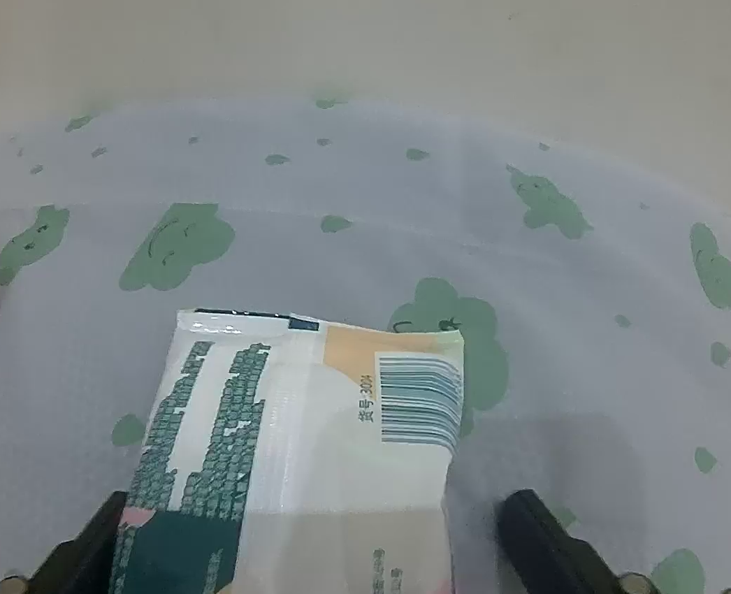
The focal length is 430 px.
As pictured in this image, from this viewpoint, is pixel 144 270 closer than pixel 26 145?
Yes

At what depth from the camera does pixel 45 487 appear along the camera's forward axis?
0.314ft

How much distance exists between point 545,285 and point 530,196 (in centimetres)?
6.7

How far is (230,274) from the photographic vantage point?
0.535ft

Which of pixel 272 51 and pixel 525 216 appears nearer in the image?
pixel 525 216

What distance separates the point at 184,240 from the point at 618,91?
0.272 meters

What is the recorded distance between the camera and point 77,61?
264mm

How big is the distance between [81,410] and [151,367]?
29 millimetres

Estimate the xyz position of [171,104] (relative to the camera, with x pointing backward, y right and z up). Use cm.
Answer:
(-28.8, -14.3, 15.6)

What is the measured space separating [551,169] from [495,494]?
201 millimetres

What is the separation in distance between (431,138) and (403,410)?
0.641ft

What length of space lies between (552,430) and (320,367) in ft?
0.253

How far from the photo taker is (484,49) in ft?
0.760

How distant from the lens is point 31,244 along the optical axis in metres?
0.179

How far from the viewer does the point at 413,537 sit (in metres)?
0.077

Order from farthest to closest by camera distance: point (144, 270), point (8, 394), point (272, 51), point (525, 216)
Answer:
point (272, 51) > point (525, 216) > point (144, 270) > point (8, 394)

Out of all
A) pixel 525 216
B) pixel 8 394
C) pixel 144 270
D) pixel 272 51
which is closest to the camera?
pixel 8 394

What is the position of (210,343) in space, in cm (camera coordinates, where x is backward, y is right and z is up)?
(-12.1, -4.6, -1.3)

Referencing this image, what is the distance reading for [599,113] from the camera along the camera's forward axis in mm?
238

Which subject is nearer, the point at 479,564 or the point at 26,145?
the point at 479,564

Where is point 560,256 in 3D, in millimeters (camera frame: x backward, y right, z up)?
(-186, 90, 22)

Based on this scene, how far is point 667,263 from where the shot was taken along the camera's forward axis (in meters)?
0.197

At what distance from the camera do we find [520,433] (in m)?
0.124
